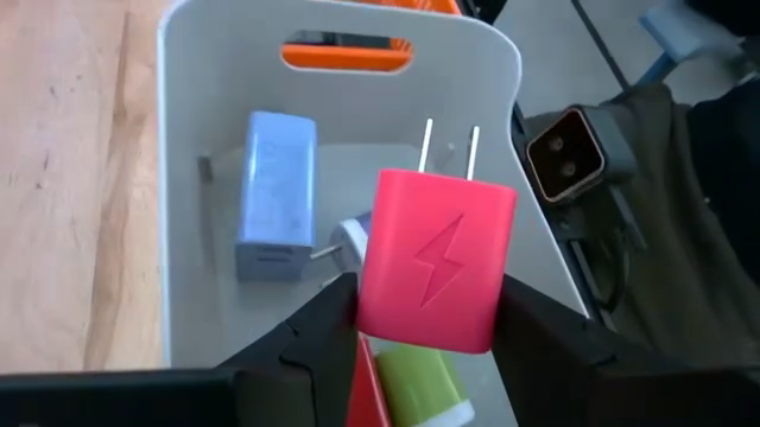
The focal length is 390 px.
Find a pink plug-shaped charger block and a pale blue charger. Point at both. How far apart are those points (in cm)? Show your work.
Pink plug-shaped charger block: at (434, 261), depth: about 8.7 cm
Pale blue charger: at (276, 193), depth: about 14.2 cm
Offset in the image plane: about 5.4 cm
Depth offset = 14.2 - 8.7 = 5.5 cm
Distance = sqrt(offset in the image plane^2 + depth offset^2) = sqrt(5.4^2 + 5.5^2) = 7.7 cm
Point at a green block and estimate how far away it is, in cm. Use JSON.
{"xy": [424, 386], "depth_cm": 14.5}
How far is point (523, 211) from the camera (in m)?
0.166
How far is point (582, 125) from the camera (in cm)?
20.7
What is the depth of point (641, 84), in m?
0.639
